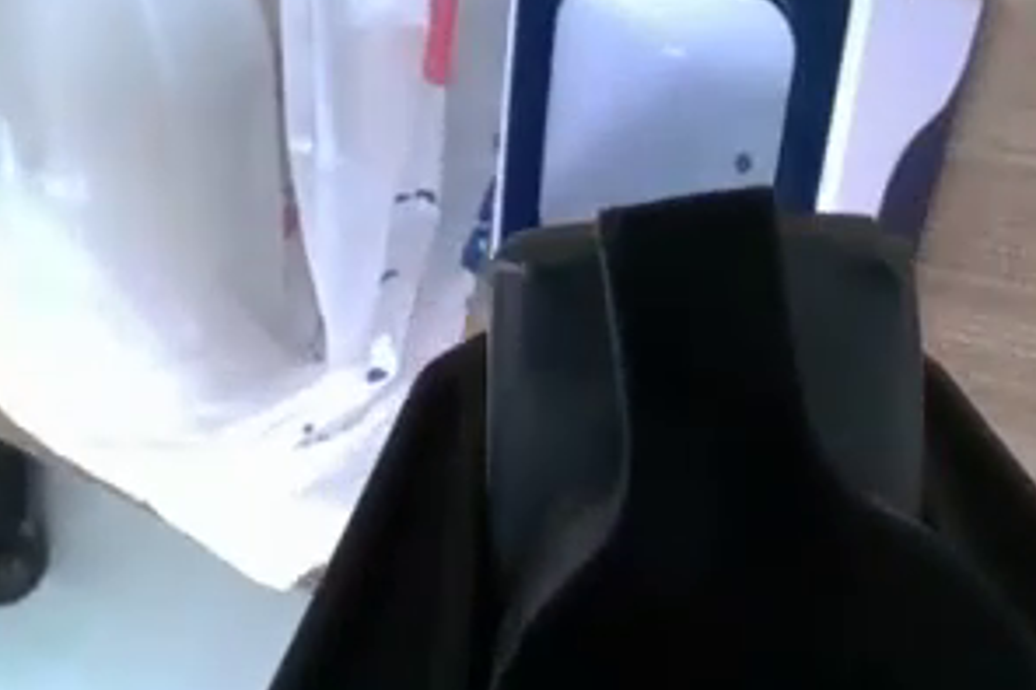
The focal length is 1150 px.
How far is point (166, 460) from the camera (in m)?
0.334
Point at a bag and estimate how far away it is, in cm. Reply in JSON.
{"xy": [141, 162], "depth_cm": 42.0}
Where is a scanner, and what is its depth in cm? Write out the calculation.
Location: (680, 68)
Edges: (507, 71), (958, 96)
Apparent size = sqrt((958 - 507)^2 + (96 - 71)^2) = 452 px
Physical size ≈ 10.6 cm
Depth = focal length * physical size / apparent size = 1150 * 10.6 / 452 = 27.0 cm
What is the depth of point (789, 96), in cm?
23.6
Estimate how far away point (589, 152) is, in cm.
27.1
